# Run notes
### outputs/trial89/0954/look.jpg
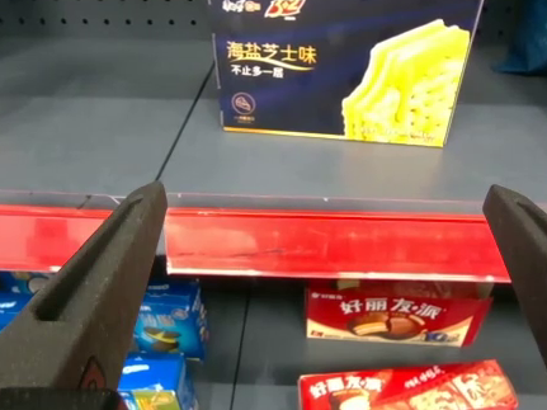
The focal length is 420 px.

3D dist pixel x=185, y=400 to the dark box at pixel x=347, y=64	42.5 centimeters
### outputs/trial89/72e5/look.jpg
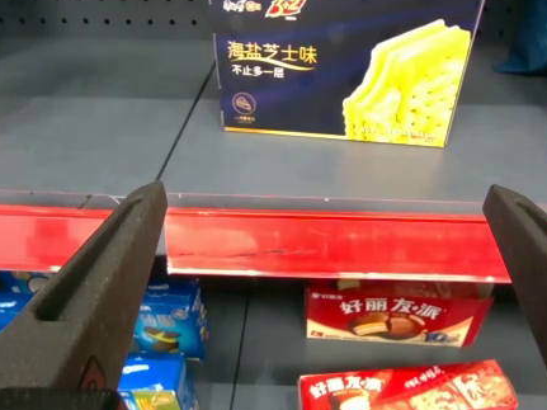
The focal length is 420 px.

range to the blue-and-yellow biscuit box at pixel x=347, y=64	30.1 centimeters
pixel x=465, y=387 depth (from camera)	46.7 centimeters
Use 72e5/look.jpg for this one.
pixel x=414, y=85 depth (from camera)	30.7 centimeters
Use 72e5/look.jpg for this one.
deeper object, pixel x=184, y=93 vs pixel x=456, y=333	pixel x=456, y=333
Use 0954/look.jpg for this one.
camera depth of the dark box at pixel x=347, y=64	30.2 centimeters
